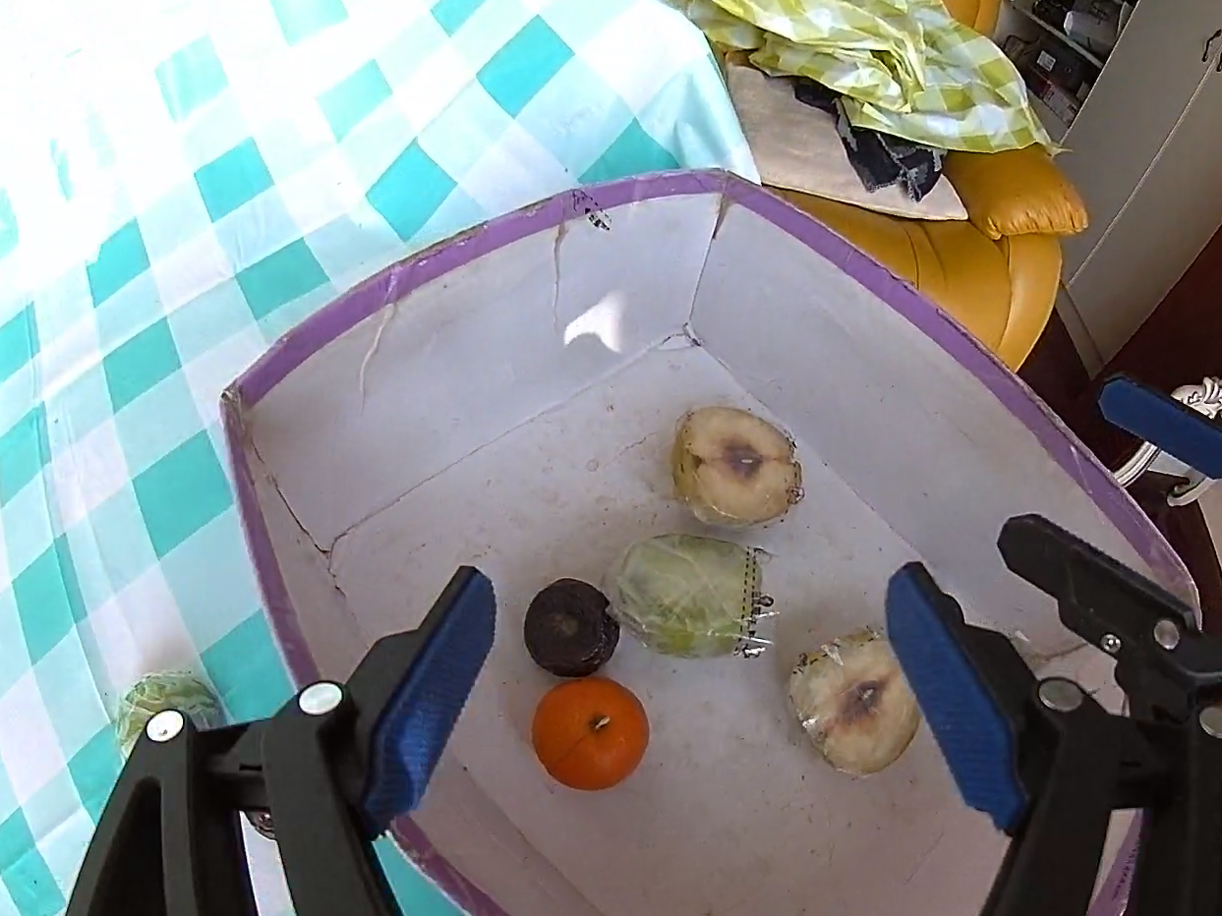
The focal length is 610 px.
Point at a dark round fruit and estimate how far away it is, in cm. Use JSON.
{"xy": [572, 627], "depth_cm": 24.2}
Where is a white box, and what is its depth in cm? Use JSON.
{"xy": [460, 460], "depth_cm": 29.2}
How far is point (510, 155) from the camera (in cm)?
35.6
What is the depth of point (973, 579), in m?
0.305
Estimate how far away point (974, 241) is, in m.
0.932
